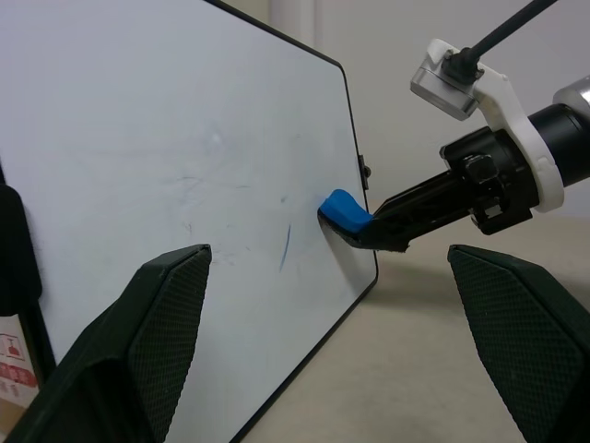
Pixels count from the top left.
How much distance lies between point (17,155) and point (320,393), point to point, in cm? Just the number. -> 18
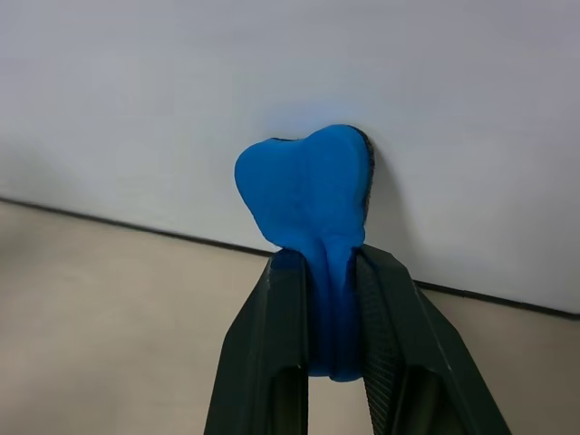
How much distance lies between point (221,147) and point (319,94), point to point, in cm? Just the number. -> 4
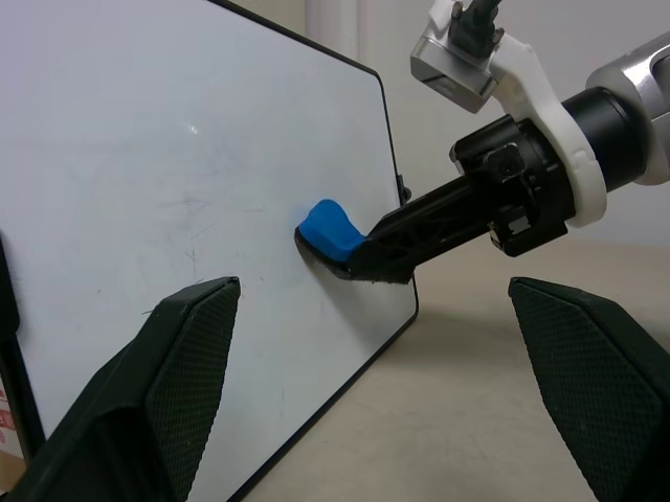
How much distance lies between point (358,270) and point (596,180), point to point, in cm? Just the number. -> 11
